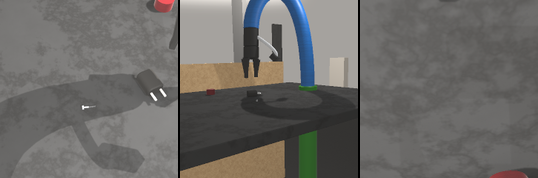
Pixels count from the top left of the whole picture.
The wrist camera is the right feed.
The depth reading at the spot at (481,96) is 218mm.
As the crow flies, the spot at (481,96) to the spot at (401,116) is 61mm.
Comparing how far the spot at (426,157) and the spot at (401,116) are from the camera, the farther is the spot at (426,157).
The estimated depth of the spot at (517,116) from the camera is 235mm.
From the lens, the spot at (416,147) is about 259mm away.
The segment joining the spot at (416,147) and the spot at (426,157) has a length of 17mm.
